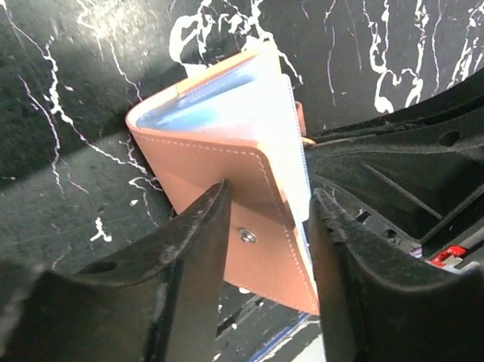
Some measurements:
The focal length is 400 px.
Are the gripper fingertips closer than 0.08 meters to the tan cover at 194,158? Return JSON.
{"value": true}

